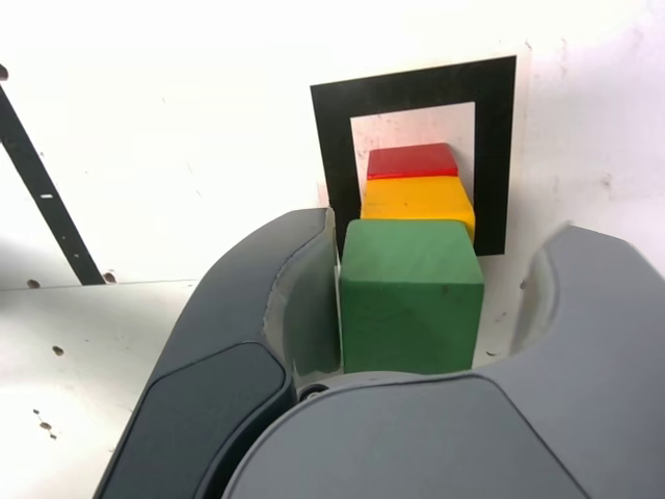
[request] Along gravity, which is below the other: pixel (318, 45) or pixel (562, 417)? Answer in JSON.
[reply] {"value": "pixel (318, 45)"}
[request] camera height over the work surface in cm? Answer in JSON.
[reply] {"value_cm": 21.3}
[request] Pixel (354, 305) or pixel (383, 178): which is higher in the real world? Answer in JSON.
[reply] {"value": "pixel (354, 305)"}
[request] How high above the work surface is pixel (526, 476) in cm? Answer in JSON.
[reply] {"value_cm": 18.3}
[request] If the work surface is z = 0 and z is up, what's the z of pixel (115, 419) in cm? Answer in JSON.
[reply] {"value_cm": 0.0}
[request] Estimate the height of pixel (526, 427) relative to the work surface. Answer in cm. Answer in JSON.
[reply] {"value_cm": 17.7}
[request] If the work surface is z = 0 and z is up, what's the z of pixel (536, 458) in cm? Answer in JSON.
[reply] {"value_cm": 18.1}
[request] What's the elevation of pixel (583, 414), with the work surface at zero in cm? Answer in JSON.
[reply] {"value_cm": 17.4}
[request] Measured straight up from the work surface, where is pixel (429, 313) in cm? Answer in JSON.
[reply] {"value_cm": 12.4}
